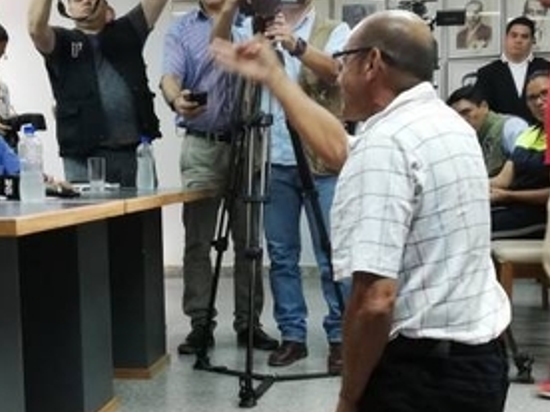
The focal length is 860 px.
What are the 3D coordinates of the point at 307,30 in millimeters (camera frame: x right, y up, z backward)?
(117, 643, -3196)

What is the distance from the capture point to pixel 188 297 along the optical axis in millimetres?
3443

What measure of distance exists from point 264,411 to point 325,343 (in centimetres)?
98

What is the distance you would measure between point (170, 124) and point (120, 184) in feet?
6.85

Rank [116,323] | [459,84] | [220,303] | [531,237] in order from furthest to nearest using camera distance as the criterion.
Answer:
[459,84] → [220,303] → [531,237] → [116,323]

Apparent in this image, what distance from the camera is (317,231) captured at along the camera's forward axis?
307cm

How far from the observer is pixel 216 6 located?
3.32 m

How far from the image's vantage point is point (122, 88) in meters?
3.37

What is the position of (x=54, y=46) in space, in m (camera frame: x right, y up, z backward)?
(-0.86, 0.62, -3.30)

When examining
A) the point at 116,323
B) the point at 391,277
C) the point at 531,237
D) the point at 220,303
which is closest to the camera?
the point at 391,277

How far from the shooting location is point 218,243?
307 centimetres

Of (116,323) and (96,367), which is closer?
(96,367)

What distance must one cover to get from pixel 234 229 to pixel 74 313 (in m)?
1.09

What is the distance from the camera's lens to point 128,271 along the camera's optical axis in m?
2.99

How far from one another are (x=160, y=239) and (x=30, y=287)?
35.7 inches

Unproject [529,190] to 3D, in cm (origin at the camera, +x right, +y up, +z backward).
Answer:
(100, 6, -354)

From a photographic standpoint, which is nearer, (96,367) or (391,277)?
(391,277)

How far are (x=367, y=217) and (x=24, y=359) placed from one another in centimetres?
142

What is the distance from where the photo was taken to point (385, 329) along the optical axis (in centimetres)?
137

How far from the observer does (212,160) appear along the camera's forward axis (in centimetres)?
332

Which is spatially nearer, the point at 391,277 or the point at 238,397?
the point at 391,277

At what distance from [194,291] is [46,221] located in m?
1.77

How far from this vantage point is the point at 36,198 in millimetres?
2372
